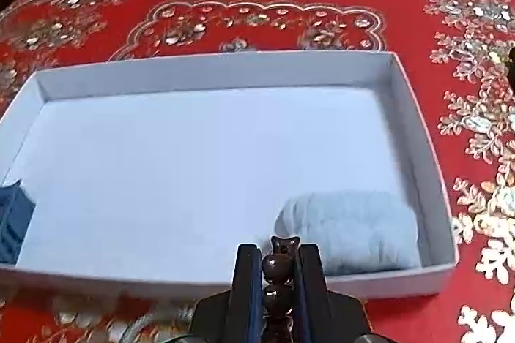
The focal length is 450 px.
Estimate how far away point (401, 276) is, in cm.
22.7
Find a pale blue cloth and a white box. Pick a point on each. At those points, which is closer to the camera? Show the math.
Pale blue cloth: pixel (362, 231), depth ~ 23.3 cm
White box: pixel (151, 165), depth ~ 34.0 cm
Compare the depths: 23.3 < 34.0
Closer to the camera: pale blue cloth
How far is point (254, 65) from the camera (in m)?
0.386
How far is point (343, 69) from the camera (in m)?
0.384
